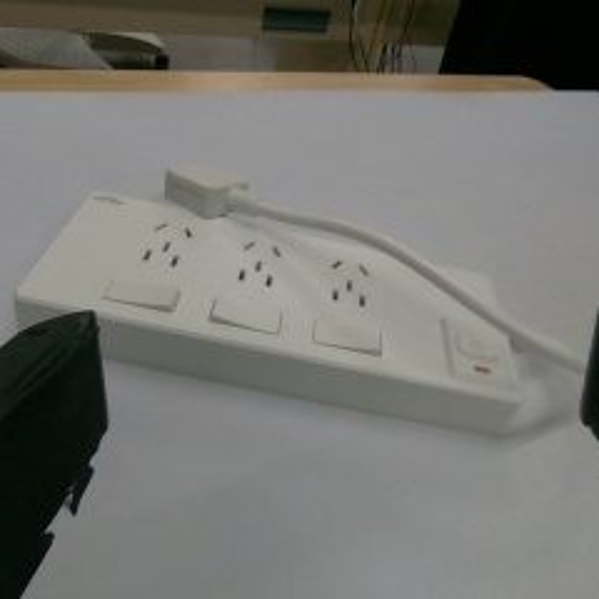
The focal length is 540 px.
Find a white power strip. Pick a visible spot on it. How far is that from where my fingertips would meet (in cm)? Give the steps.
Where the fingertips would meet: pixel (333, 335), depth ≈ 11.4 cm
White power strip: pixel (240, 303), depth ≈ 23.5 cm
Forward = object depth - fingertip depth = 23.5 - 11.4 = 12.1 cm
Right of the fingertips ≈ -3.0 cm
Down from the fingertips ≈ -0.6 cm
Straight-line distance = √(forward² + right² + down²) = √(12.1² + (-3.0)² + (-0.6)²) = 12.5 cm
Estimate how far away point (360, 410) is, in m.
0.235
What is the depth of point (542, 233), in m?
0.382
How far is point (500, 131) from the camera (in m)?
0.517
